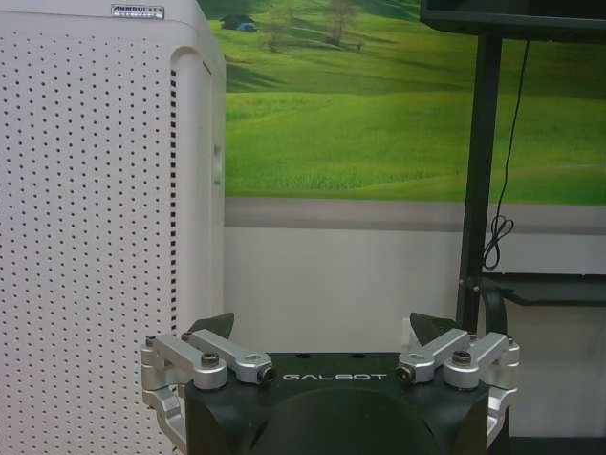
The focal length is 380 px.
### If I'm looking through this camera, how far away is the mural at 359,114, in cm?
103.3 centimetres

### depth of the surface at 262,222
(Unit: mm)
1059 millimetres

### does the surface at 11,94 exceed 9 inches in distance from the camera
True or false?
true

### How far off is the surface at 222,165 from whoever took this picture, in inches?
29.8 inches

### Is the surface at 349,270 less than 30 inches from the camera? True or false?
false

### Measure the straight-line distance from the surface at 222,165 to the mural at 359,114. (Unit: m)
0.461 metres

